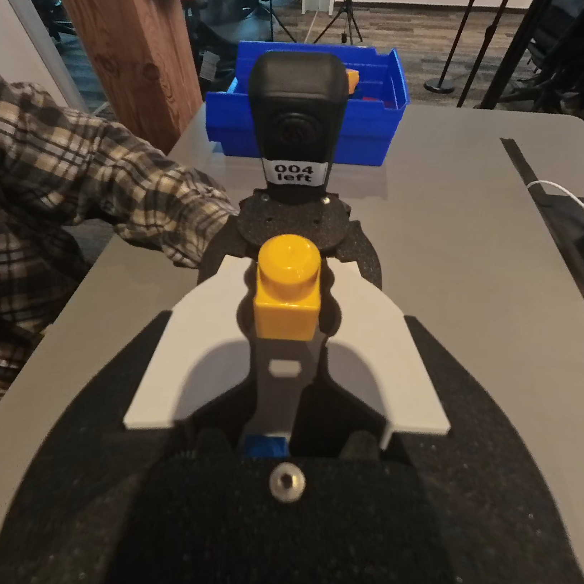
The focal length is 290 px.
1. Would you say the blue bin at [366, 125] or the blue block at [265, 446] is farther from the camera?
blue bin
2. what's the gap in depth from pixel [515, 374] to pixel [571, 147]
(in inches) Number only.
8.8
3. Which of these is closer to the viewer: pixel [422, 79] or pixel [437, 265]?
pixel [437, 265]
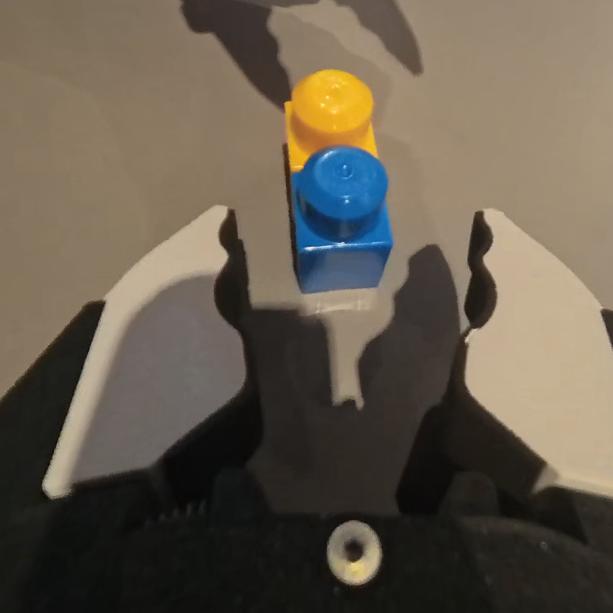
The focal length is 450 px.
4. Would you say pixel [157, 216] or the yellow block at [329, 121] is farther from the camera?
pixel [157, 216]
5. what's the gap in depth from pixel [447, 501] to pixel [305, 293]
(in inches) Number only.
4.6
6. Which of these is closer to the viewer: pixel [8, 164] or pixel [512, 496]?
pixel [512, 496]
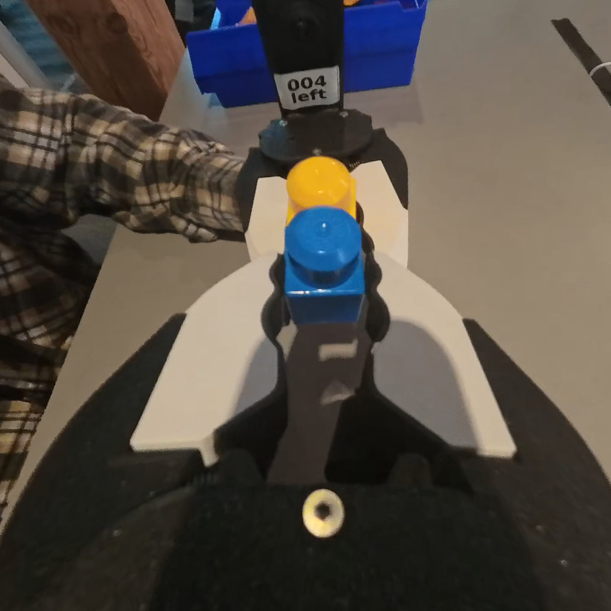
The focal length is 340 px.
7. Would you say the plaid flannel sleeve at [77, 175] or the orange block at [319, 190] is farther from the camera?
plaid flannel sleeve
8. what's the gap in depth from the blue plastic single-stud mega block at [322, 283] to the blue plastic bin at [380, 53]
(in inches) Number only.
10.4
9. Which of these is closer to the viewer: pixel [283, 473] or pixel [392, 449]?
pixel [392, 449]
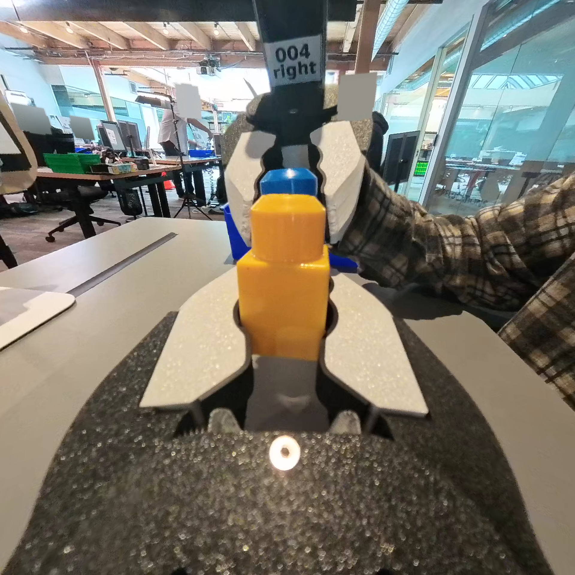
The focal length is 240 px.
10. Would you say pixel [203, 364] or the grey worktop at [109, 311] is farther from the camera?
grey worktop at [109, 311]
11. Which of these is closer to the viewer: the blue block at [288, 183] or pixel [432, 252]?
blue block at [288, 183]
